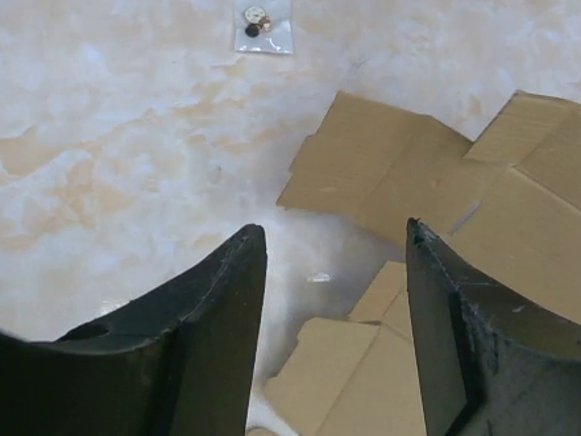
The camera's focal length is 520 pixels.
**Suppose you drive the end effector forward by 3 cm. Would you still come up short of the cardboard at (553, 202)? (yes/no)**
yes

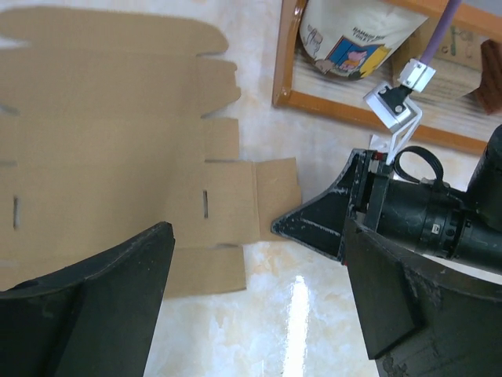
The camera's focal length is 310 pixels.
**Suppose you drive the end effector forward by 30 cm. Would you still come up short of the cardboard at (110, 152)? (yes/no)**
no

